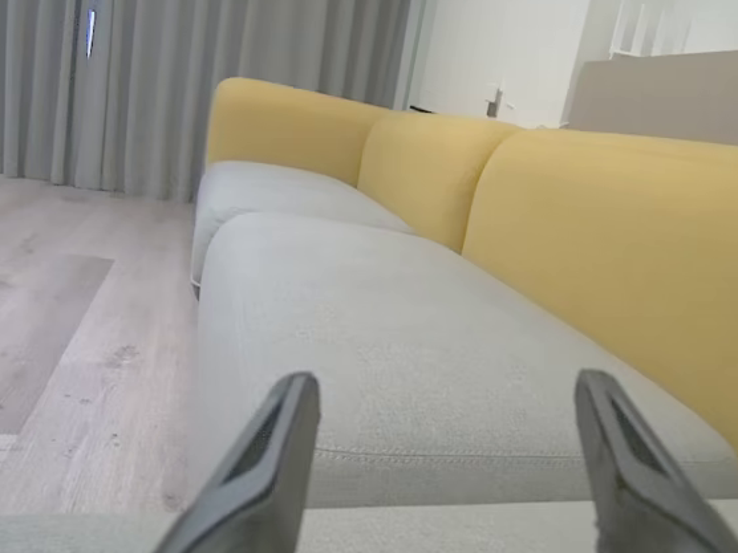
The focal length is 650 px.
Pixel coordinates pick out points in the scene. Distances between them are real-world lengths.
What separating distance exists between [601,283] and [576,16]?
111.5 cm

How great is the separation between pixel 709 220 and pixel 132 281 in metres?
1.650

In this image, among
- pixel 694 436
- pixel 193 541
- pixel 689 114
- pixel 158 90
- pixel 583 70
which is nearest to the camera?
pixel 193 541

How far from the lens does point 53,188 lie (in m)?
3.218

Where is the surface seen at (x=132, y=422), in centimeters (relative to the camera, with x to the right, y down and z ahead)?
(-41.7, 26.1, 117.8)

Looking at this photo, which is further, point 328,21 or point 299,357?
point 328,21

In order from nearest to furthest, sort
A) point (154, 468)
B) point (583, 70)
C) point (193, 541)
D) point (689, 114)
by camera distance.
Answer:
point (193, 541) < point (154, 468) < point (689, 114) < point (583, 70)

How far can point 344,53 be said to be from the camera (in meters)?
3.563

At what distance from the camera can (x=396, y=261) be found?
114.9cm

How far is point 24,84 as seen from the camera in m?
3.290

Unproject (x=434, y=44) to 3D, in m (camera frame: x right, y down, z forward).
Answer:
(0.311, -1.070, 3.089)

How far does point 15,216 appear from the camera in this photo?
255.7cm

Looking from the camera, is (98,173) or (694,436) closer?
(694,436)

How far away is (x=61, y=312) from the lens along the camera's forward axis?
1.666 m

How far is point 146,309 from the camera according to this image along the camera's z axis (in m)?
1.792

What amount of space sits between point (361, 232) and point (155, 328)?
2.039 ft

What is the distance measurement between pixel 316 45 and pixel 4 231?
6.072 feet

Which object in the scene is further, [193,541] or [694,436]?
[694,436]

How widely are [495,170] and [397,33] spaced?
2303mm

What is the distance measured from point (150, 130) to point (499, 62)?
6.236ft

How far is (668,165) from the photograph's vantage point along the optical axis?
3.197ft

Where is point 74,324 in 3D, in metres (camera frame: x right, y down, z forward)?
(-0.685, 0.116, 1.593)

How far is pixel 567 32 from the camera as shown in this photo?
6.237ft
